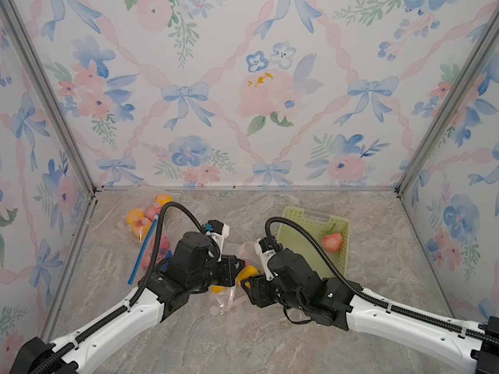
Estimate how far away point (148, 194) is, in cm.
119.5
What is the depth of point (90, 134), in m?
1.077
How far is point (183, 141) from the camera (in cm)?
111.1
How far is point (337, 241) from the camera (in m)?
1.008
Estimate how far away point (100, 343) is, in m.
0.466
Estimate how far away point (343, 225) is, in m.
1.038
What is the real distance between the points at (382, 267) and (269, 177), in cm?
49.9
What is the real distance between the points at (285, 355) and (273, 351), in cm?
3.3
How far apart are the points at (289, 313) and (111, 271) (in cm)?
54.8
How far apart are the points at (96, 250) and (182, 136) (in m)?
0.467
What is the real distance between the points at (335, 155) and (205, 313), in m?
0.708
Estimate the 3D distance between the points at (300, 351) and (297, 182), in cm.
64.0
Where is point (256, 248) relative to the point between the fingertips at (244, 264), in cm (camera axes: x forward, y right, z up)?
-7.1, 2.4, 4.3
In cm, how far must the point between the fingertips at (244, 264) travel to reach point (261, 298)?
12.4
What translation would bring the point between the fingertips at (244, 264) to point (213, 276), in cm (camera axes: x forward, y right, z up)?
-10.8, -7.1, -1.2
